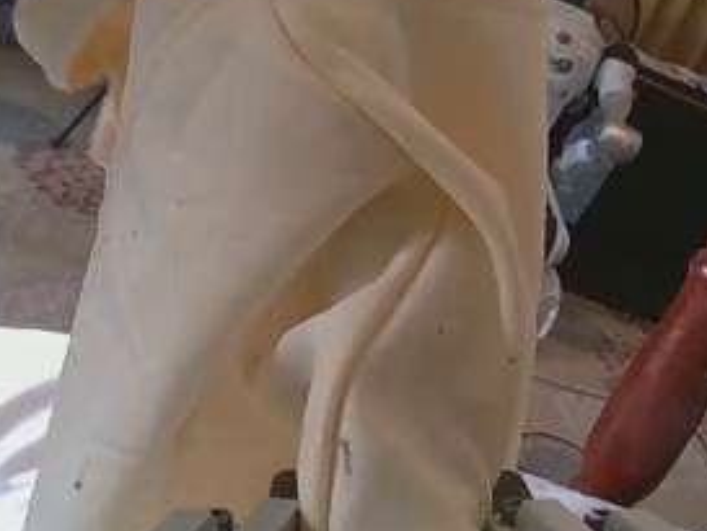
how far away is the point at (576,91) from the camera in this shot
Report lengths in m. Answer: 2.90 m.
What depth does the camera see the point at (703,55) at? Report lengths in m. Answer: 5.26 m.
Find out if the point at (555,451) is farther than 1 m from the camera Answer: Yes.
